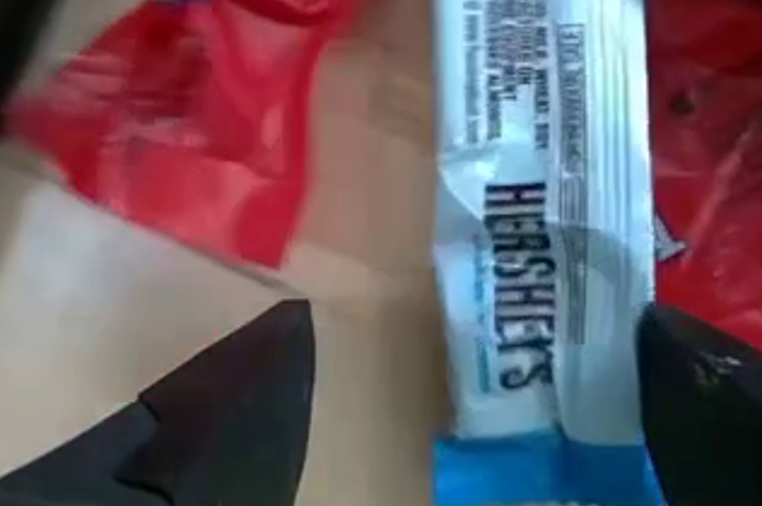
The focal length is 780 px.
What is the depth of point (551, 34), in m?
0.106
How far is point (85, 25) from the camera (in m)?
0.122
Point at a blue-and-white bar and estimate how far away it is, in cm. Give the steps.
Pixel: (538, 225)
Edges: (437, 195), (649, 188)
Size in the image = √((649 − 437)² + (195 − 188)²) = 212 px
Actual size ≈ 2.8 cm
Depth = focal length × actual size / size in the image = 780 × 2.8 / 212 = 10.3 cm
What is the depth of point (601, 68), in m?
0.105
